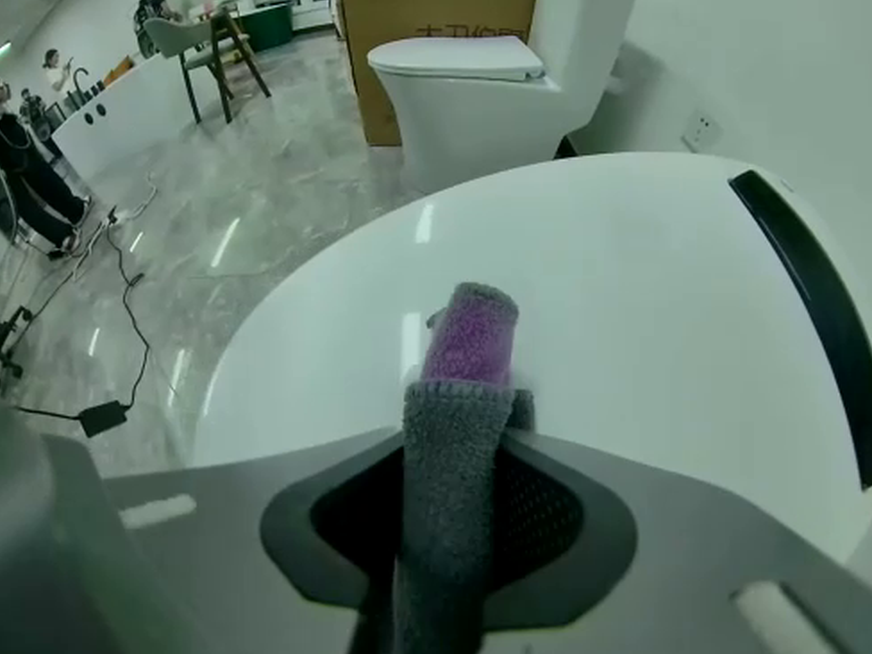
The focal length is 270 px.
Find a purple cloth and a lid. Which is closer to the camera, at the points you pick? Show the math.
Purple cloth: at (472, 347), depth: about 9.4 cm
Lid: at (456, 58), depth: about 53.2 cm
Comparison: 9.4 < 53.2
Answer: purple cloth
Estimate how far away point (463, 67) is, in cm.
49.8
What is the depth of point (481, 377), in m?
0.091
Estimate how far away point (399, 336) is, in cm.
15.3
